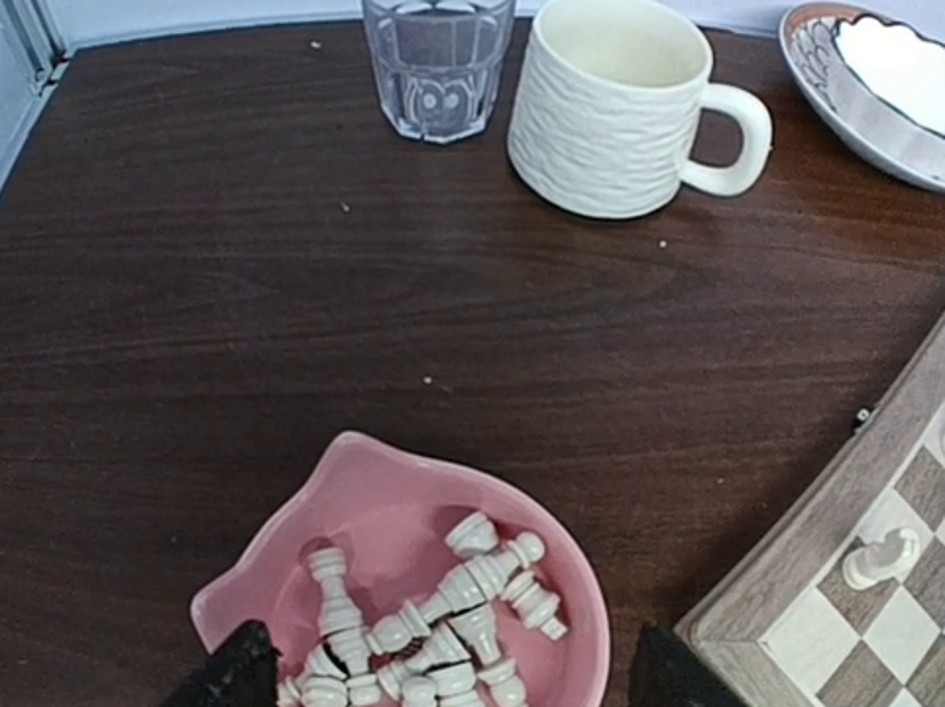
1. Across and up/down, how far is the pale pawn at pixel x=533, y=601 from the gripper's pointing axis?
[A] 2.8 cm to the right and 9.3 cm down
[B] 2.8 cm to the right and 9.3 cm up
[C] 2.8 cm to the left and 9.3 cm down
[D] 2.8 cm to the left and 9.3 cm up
[A]
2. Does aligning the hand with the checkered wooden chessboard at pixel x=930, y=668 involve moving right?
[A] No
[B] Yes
[B]
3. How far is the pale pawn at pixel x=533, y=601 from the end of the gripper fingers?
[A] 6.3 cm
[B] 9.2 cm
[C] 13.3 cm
[C]
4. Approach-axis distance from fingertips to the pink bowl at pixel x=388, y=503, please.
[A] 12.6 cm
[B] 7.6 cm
[A]
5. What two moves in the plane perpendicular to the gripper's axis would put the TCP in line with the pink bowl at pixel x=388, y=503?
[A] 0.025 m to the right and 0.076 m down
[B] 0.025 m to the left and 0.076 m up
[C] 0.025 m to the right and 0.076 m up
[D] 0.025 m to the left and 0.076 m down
[D]
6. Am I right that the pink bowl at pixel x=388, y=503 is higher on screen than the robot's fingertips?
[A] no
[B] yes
[B]
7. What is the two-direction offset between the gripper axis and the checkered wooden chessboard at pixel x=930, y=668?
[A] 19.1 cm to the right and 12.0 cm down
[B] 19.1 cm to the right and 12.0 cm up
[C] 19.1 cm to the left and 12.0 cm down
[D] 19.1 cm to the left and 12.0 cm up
[A]
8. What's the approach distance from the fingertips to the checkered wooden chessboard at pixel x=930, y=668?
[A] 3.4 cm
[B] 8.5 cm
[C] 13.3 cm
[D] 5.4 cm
[D]
